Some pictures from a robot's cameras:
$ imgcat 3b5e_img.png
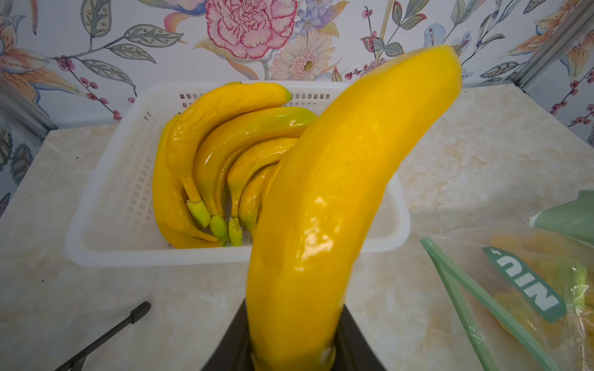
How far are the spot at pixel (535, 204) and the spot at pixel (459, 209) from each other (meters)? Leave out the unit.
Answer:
0.145
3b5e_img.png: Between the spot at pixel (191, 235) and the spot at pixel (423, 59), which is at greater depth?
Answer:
spot at pixel (191, 235)
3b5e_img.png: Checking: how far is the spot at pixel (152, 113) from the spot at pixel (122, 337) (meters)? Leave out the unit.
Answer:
0.273
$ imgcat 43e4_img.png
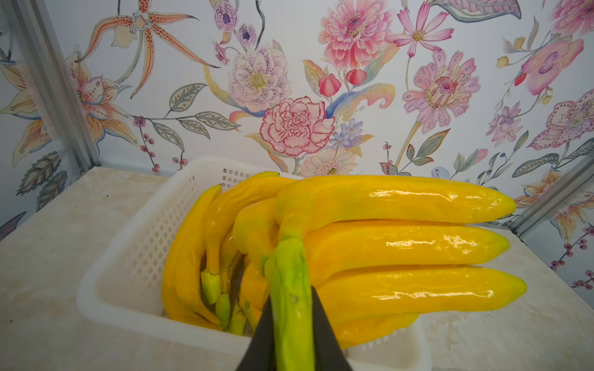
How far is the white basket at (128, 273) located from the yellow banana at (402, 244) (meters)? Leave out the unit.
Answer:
0.271
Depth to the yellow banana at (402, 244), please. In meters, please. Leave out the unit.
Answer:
0.146
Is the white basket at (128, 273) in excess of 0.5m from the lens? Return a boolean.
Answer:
false
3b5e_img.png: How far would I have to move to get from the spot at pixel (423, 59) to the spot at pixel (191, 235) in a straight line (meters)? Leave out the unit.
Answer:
0.269
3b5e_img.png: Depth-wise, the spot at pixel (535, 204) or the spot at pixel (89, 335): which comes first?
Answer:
spot at pixel (89, 335)
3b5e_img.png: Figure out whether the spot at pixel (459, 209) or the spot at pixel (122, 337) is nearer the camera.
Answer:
spot at pixel (122, 337)
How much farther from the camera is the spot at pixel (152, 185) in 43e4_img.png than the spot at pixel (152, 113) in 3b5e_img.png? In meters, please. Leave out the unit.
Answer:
0.129
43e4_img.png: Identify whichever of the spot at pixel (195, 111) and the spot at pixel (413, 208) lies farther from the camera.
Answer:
spot at pixel (195, 111)
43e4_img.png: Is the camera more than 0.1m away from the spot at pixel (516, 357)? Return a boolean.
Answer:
true
